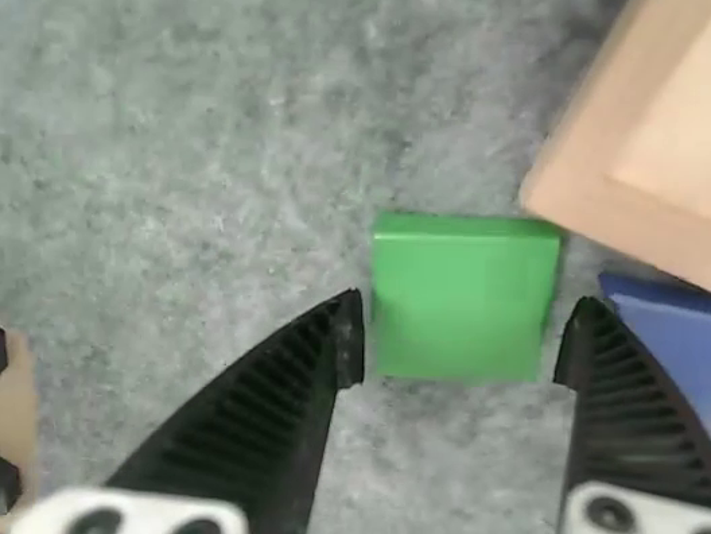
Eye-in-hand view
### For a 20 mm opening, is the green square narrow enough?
Nope.

